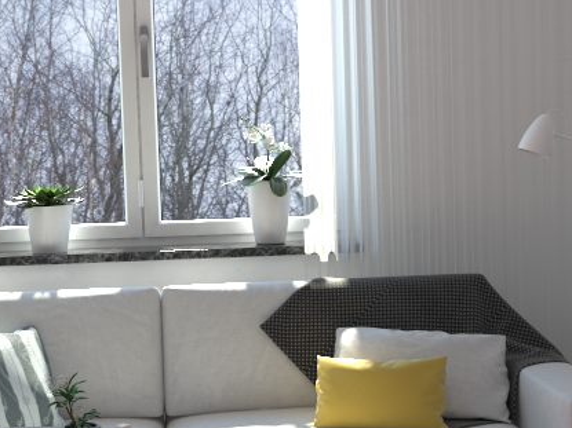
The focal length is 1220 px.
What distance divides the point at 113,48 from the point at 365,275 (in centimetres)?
121

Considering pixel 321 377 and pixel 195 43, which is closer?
pixel 321 377

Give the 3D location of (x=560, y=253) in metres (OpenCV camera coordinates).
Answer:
(0.94, 0.14, 4.17)

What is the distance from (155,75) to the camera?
171 inches

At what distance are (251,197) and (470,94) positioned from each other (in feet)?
2.71

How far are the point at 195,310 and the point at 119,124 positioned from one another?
0.88 m

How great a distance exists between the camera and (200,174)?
14.4ft

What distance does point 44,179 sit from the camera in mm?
4353

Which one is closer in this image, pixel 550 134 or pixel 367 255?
pixel 550 134

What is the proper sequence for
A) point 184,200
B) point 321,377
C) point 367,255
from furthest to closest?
1. point 184,200
2. point 367,255
3. point 321,377

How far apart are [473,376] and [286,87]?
1373 mm

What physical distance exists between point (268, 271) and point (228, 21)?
920mm

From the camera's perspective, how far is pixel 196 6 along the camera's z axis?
4364 mm

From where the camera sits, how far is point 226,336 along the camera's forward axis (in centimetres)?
378

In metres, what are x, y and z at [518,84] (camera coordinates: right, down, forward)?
(0.79, -0.44, 4.16)

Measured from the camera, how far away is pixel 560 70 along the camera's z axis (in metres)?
4.14

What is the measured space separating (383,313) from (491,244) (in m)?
0.56

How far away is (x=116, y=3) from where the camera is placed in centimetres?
434

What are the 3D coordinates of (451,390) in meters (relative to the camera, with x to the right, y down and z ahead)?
(0.48, 0.51, 3.54)

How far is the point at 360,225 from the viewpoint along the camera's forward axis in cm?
411

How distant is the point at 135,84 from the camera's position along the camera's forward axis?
432cm

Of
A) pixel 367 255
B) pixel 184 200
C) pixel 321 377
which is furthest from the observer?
pixel 184 200
